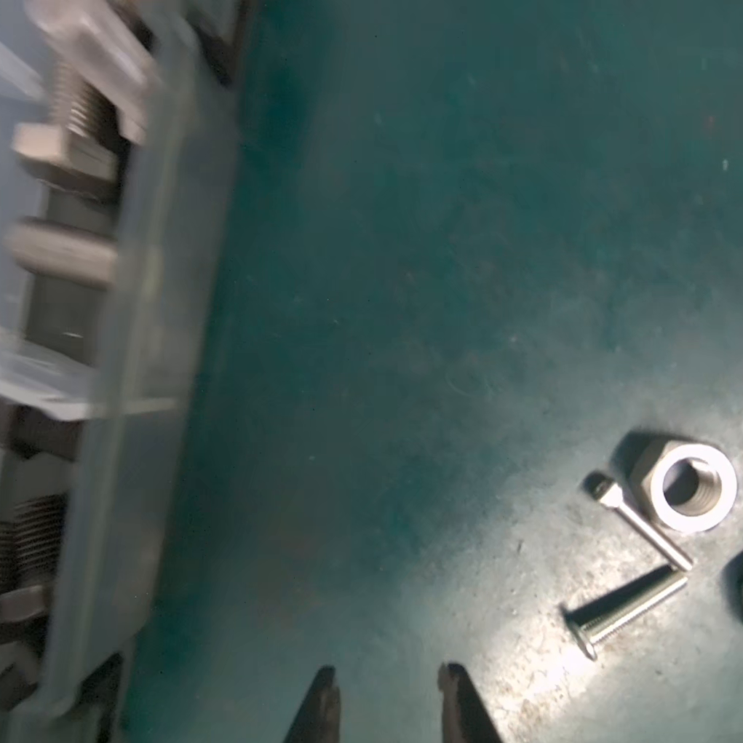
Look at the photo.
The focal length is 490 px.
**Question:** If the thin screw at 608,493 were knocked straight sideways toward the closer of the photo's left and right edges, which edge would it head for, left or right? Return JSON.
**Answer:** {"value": "right"}

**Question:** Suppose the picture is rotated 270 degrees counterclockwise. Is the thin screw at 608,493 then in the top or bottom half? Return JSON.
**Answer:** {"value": "bottom"}

